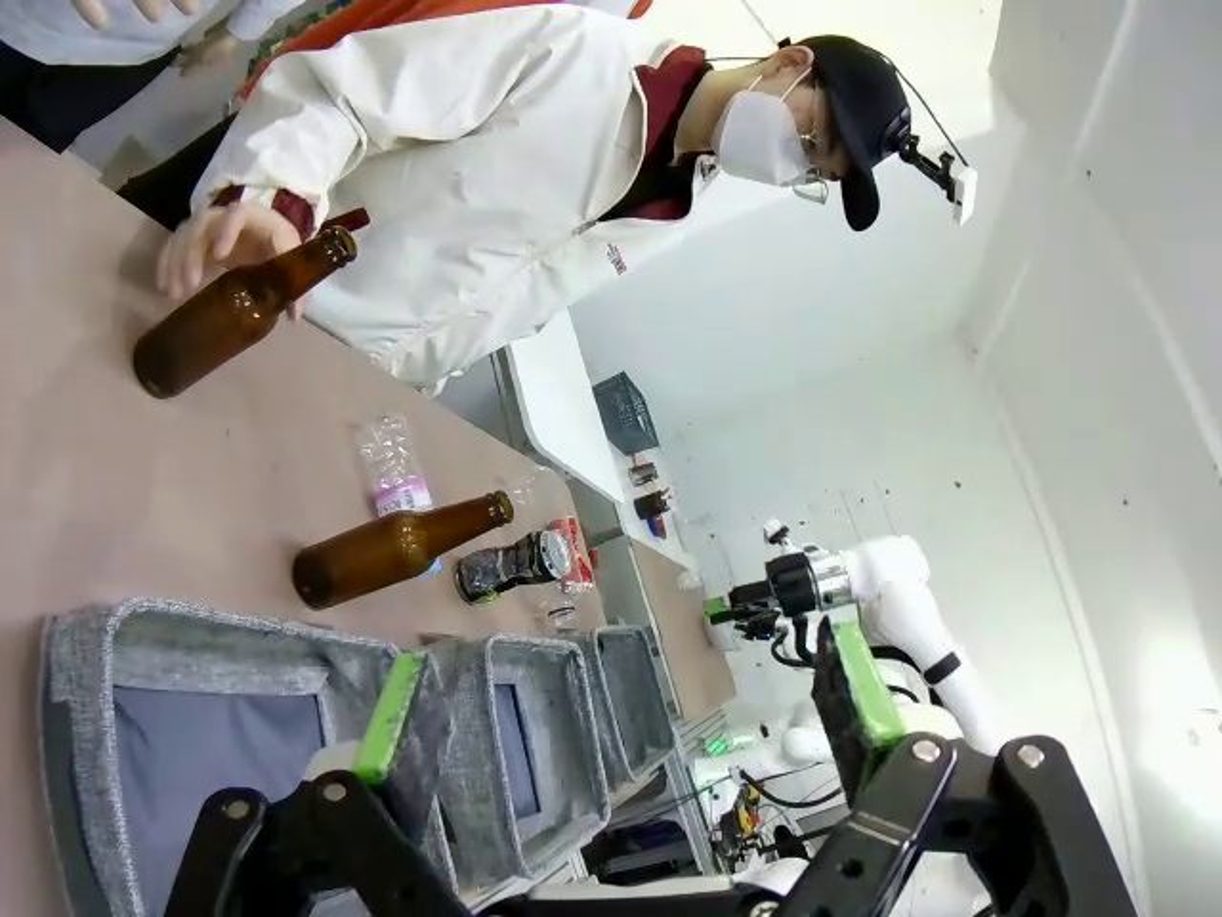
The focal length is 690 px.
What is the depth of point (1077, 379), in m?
2.333
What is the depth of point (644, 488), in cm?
240.9
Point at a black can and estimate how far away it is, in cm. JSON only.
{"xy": [541, 558], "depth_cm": 75.3}
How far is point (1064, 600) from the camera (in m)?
3.010
